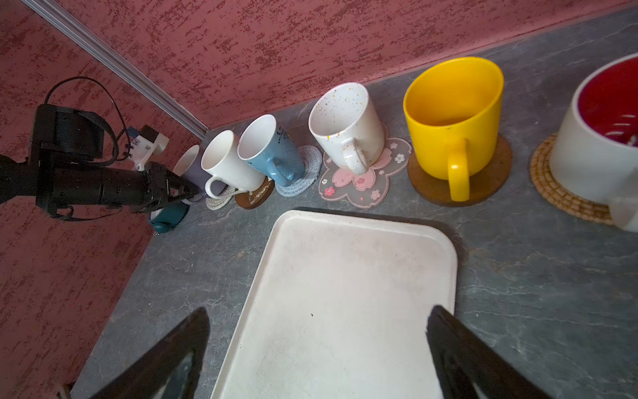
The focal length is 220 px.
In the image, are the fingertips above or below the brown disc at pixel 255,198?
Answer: below
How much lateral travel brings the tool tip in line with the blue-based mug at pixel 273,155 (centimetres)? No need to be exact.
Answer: left by 7 centimetres
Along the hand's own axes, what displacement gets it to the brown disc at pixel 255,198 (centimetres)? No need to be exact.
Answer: left by 12 centimetres, down by 12 centimetres, forward by 34 centimetres
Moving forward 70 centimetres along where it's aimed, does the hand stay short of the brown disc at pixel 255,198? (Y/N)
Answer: N
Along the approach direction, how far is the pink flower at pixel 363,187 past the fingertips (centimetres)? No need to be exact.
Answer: 25 centimetres
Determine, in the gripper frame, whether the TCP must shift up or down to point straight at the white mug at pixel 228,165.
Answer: down
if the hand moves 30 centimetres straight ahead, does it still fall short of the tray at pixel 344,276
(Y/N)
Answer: N
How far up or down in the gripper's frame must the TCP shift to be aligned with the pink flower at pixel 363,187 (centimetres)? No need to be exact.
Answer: down by 5 centimetres
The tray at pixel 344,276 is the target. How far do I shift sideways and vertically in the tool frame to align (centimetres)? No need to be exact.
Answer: right by 4 centimetres, down by 13 centimetres
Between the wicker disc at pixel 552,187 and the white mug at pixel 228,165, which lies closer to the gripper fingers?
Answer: the wicker disc
